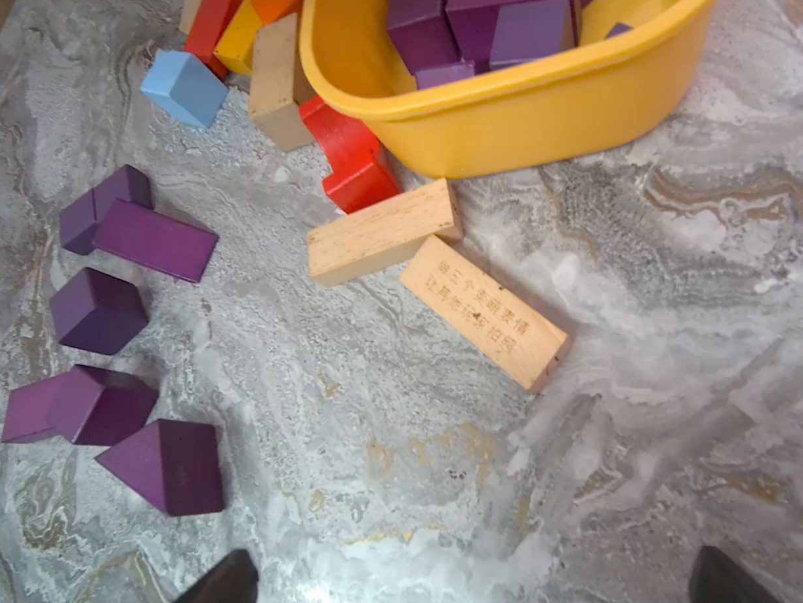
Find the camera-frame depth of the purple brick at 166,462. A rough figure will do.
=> 19 cm
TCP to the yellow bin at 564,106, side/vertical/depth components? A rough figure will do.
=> 3 cm right, 8 cm up, 11 cm forward
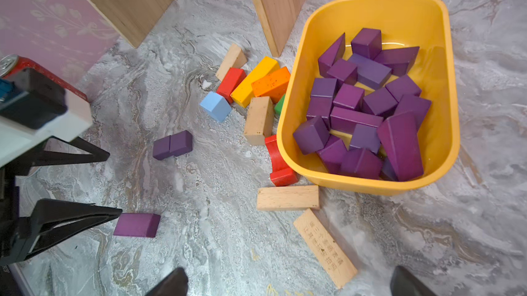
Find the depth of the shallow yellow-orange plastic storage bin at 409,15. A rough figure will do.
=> 27 cm
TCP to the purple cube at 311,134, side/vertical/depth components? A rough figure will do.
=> 3 cm right, 1 cm up, 16 cm forward
